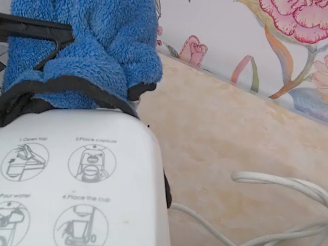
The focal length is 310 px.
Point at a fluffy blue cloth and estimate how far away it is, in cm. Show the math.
Location: (86, 25)
Opposite edges: (10, 12), (157, 21)
Size in the image = √((157 - 10)² + (21 - 12)²) = 147 px
Real size ≈ 9.1 cm
Depth = focal length × real size / size in the image = 310 × 9.1 / 147 = 19.2 cm
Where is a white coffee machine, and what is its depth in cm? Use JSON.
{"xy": [57, 236], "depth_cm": 11.9}
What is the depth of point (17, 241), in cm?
11.8
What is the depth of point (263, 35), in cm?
46.2
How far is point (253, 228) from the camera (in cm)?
37.3
